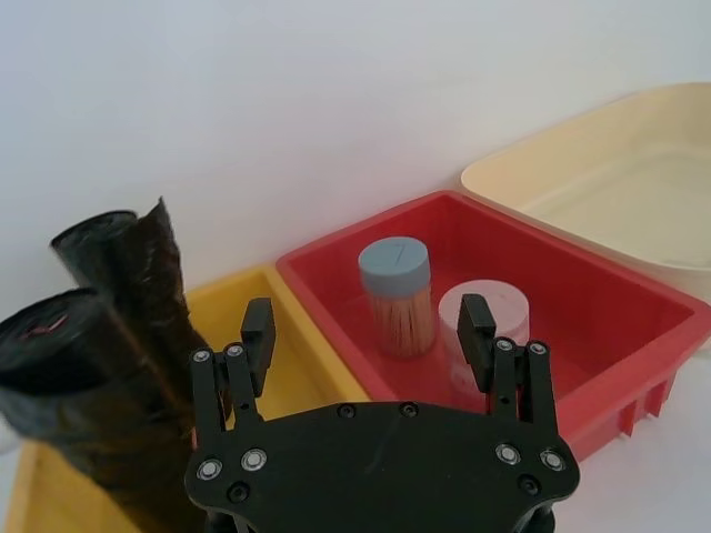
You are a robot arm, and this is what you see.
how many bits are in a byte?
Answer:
eight bits
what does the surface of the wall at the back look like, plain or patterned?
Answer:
plain and smooth
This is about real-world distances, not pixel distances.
Say how far pixel <434, 138> is from pixel <624, 300>.
Answer:
Straight line: 22.8 centimeters.
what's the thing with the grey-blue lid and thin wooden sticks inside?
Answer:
it looks like a container of toothpicks.
Of the garbage bag at pixel <61, 379> and pixel <329, 261>, which sits deeper in the scene?
Answer:
Pixel <329, 261>.
Estimate, in the real 3D scene, the distance from pixel <429, 215> to the garbage bag at pixel <61, 379>.
Answer:
roughly 32.6 centimeters
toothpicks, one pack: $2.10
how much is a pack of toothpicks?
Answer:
$2.10
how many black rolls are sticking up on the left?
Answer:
there are two black rolls.
